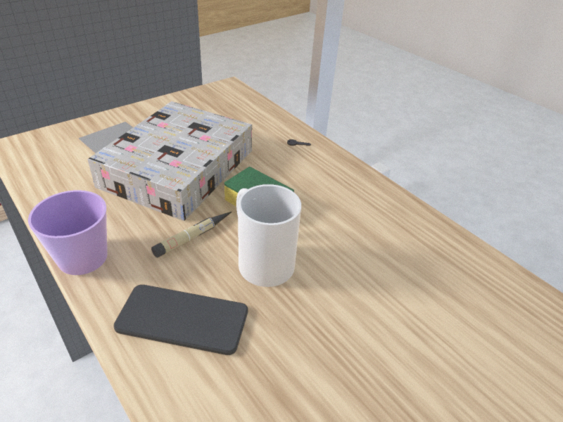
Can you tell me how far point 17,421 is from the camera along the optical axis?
4.470ft

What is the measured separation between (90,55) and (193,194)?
0.547 meters

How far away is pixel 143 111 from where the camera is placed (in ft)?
3.025

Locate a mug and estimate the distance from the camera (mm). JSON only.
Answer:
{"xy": [267, 240], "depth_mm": 539}

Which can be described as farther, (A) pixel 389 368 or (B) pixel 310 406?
(A) pixel 389 368

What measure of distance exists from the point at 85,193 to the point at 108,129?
30.2cm

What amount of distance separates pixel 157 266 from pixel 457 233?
0.443 m

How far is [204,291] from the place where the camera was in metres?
0.583

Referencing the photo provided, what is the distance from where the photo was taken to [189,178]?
667 millimetres

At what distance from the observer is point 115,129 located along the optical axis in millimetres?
860

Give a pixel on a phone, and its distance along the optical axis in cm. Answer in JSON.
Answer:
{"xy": [182, 319], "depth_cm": 53.9}

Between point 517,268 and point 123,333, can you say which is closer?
point 123,333

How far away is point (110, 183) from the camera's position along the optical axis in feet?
2.310

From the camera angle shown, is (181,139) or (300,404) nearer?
(300,404)

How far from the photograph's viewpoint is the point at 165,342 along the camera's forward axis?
52.0 cm

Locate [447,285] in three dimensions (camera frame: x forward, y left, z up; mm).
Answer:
(613, -224, -100)

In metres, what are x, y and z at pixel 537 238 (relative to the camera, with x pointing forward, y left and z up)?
(2.113, -1.187, -0.129)

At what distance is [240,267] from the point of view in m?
0.603

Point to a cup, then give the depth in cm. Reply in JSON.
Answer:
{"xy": [70, 221], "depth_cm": 61.1}

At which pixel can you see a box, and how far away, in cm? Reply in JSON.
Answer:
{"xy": [172, 159], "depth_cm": 70.2}

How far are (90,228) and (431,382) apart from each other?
1.415 ft
